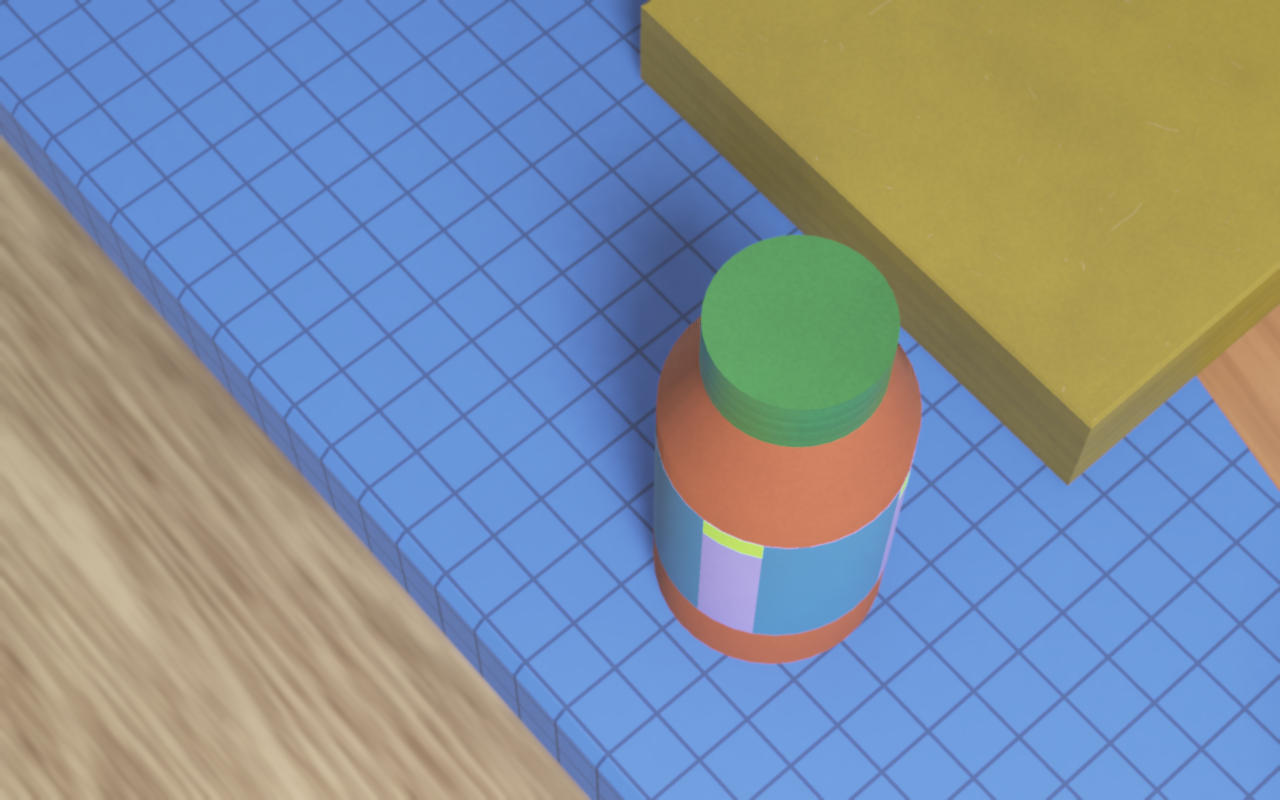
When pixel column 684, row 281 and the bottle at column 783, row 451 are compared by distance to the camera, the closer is the bottle at column 783, row 451.
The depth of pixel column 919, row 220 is 43.3 cm.
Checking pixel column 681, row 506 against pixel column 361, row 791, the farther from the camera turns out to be pixel column 361, row 791.
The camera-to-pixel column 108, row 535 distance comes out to 130.0 cm.
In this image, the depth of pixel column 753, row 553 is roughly 37.7 cm.
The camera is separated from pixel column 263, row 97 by 47.6 cm.
